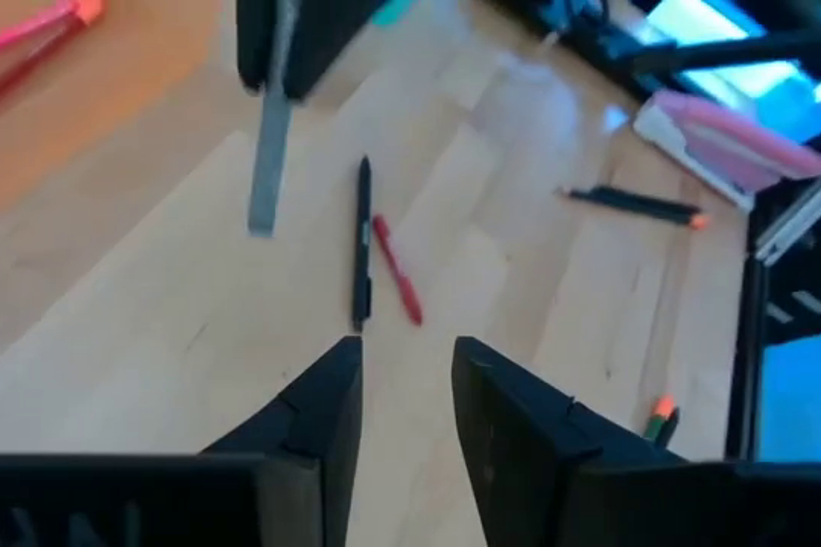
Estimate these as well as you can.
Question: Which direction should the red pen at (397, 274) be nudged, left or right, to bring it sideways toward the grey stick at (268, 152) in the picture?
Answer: left

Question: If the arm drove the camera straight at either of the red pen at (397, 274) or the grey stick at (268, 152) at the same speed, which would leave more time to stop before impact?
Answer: the red pen

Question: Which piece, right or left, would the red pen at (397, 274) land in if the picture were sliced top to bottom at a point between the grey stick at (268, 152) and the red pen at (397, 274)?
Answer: right

